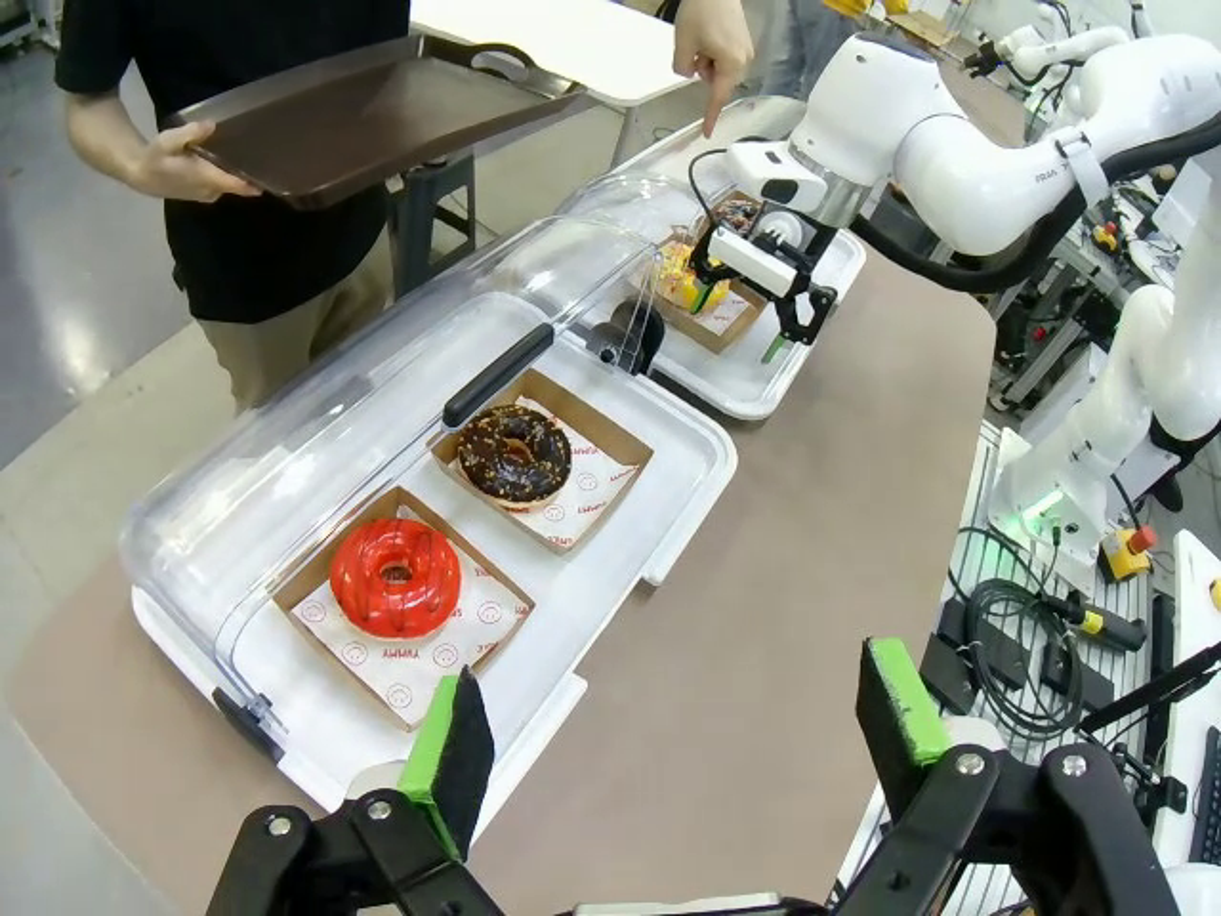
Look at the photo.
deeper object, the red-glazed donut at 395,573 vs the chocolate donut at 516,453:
the chocolate donut
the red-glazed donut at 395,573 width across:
3.7 inches
